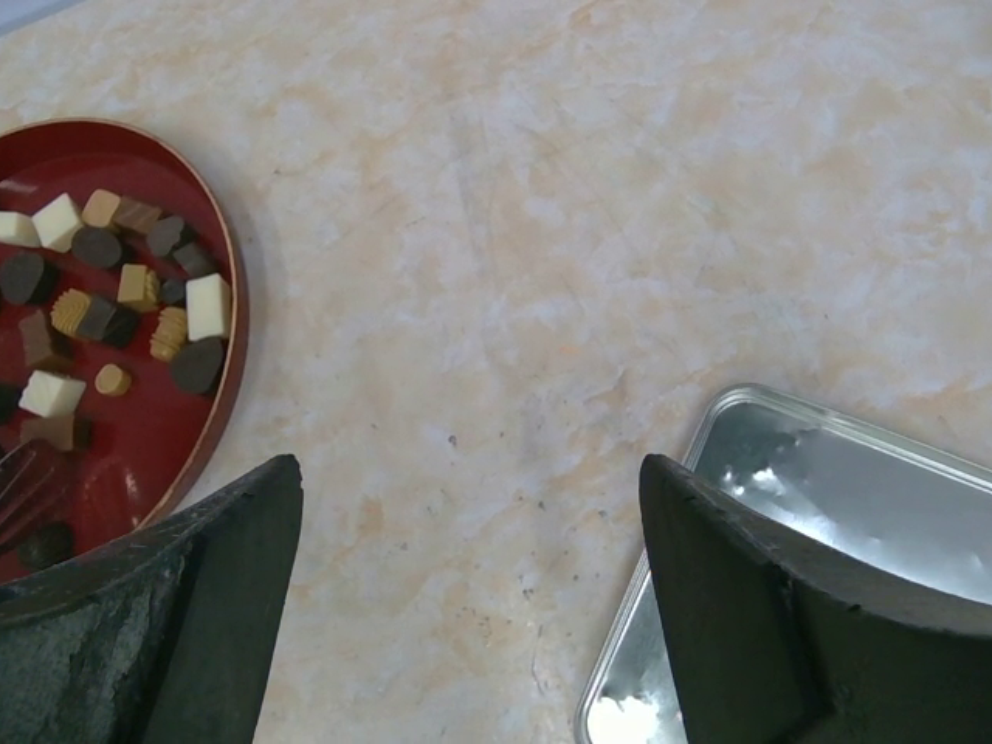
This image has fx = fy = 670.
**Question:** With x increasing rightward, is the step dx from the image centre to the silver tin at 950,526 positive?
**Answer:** yes

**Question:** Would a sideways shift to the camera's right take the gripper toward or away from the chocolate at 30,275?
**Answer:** away from

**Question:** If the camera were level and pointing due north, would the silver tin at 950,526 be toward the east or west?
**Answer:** east

